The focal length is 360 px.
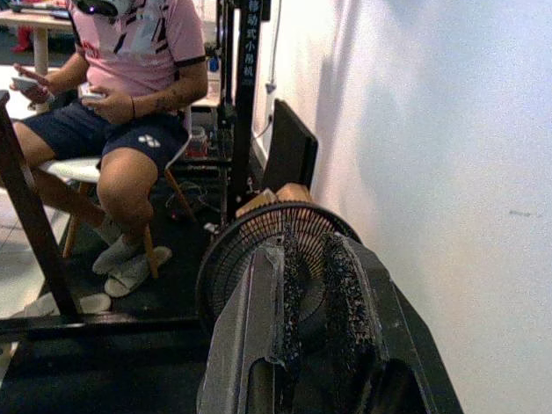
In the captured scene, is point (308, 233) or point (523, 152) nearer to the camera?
point (523, 152)

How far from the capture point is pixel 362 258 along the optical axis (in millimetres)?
87

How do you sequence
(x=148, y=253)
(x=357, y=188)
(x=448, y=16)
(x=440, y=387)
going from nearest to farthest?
(x=440, y=387) → (x=448, y=16) → (x=357, y=188) → (x=148, y=253)

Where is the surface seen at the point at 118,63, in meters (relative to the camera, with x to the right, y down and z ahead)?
(-0.472, -0.429, 1.060)

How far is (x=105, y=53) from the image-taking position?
3.476ft

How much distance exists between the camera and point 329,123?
111.6 centimetres

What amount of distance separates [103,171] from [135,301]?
0.438 meters

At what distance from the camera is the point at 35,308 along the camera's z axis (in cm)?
99.9

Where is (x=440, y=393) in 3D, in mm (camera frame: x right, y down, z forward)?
(30, 34, 65)

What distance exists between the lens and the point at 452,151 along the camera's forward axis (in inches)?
24.73

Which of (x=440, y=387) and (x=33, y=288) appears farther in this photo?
(x=33, y=288)

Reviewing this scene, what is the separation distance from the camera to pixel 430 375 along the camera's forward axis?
0.217ft

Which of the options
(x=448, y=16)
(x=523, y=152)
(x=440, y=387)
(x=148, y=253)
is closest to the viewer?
(x=440, y=387)

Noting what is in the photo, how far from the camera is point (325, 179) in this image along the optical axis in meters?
1.164

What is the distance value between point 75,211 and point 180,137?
410 mm

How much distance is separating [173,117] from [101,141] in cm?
22.8

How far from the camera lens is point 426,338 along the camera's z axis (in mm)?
74

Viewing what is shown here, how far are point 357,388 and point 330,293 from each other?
0.93 inches

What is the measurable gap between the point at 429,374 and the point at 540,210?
1.744 ft

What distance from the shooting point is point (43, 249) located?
33.03 inches

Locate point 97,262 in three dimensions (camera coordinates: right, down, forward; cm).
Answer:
(-59.7, 18.5, 119.2)
